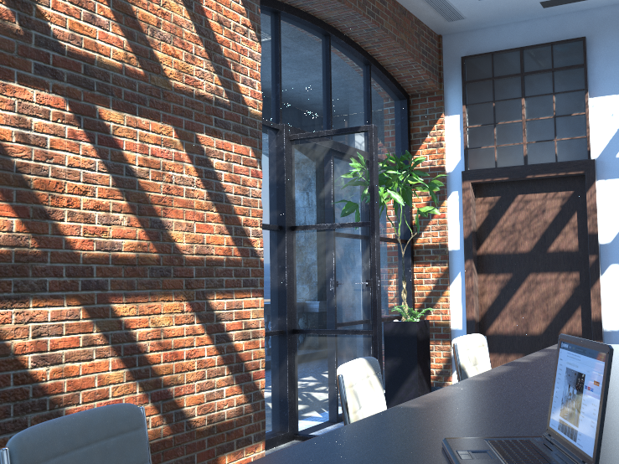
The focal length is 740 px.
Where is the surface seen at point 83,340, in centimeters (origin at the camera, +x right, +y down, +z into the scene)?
(-107, 52, 360)

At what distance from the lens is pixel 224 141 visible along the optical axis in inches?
183

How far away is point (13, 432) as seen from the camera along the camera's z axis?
10.7ft

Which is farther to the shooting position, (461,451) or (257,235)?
(257,235)

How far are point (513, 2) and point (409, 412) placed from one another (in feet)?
19.5

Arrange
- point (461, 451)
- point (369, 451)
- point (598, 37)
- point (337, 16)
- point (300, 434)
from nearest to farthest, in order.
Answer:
point (461, 451) < point (369, 451) < point (300, 434) < point (337, 16) < point (598, 37)

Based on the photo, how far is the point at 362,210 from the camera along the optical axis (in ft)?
18.9

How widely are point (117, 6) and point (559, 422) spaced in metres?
3.13

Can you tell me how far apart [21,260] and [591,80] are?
607 cm

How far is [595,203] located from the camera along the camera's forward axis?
727 cm

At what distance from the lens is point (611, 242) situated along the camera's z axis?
286 inches

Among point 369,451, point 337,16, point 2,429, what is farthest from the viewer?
point 337,16

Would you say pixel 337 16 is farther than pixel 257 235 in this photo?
Yes

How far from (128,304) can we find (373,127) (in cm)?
262

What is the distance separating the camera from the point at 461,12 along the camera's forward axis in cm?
759

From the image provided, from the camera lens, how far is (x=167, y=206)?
417cm

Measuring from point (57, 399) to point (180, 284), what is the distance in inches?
39.3

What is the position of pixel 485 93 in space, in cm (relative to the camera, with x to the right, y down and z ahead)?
(191, -150, 795)

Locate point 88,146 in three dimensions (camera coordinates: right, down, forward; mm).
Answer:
(-1077, -420, 3692)

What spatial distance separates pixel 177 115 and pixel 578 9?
503 centimetres

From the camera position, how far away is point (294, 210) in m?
6.08

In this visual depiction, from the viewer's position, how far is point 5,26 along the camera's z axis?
3.32 m

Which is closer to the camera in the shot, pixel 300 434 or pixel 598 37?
pixel 300 434
